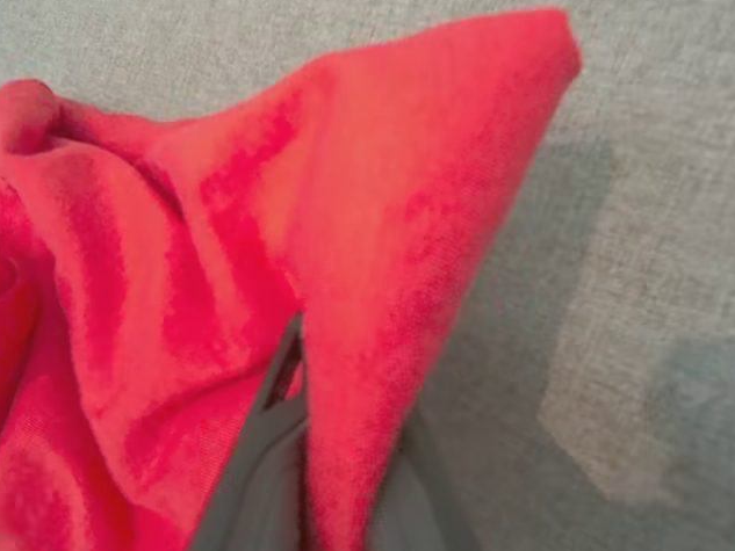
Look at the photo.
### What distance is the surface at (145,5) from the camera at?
0.201 m

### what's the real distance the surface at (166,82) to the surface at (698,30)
0.154 m

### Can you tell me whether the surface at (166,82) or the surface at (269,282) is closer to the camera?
the surface at (269,282)

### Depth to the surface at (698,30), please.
0.123 m

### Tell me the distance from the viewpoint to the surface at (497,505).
0.131 m

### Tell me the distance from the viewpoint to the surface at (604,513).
0.122 m

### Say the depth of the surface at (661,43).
0.126 m

